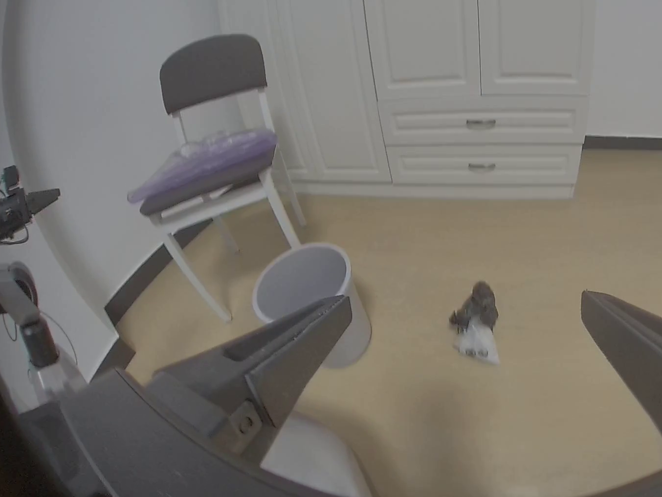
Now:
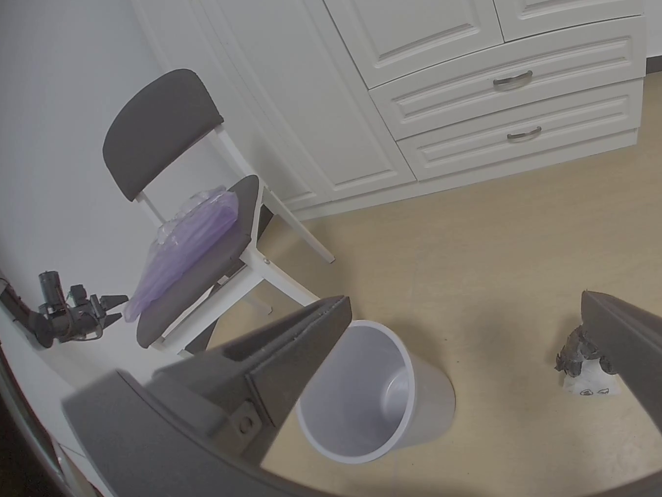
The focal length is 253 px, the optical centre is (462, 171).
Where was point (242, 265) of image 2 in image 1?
[255, 181]
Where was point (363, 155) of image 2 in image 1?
[357, 150]
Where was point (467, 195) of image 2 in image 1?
[428, 204]
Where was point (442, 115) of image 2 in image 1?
[425, 136]
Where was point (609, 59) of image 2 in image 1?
[556, 125]
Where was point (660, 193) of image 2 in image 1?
[578, 234]
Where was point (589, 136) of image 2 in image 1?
[533, 181]
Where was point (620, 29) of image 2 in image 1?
[568, 104]
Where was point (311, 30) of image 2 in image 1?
[351, 46]
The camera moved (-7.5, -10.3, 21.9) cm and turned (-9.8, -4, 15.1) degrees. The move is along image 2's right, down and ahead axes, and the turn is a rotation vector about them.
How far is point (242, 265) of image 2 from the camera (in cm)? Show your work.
Same point in image 1: (255, 181)
Lens distortion: too large to triangulate
Depth by eye ≈ 33.8 cm
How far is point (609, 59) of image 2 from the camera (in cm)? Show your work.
Same point in image 1: (556, 125)
Lens distortion: too large to triangulate
Depth by eye ≈ 60.4 cm
